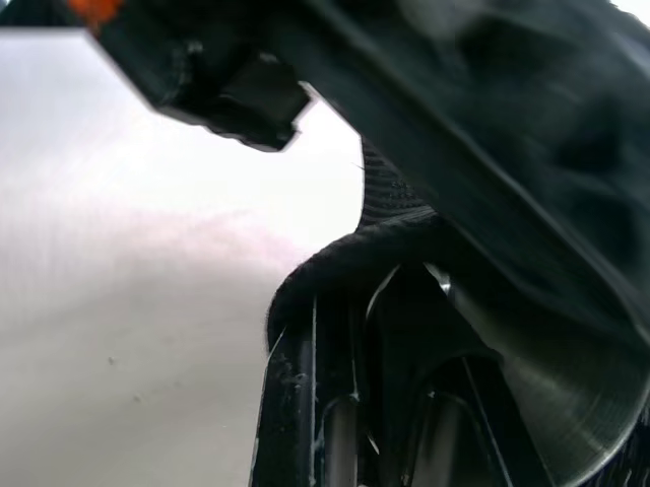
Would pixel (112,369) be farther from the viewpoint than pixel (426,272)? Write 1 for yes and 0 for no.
1

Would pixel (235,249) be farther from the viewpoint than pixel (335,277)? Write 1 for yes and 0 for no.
1

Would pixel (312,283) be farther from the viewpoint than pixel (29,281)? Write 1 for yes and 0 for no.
0

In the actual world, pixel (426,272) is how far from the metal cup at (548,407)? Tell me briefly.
I get 3.3 cm.

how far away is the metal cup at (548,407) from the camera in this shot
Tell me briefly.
The metal cup at (548,407) sits about 7.2 cm away.

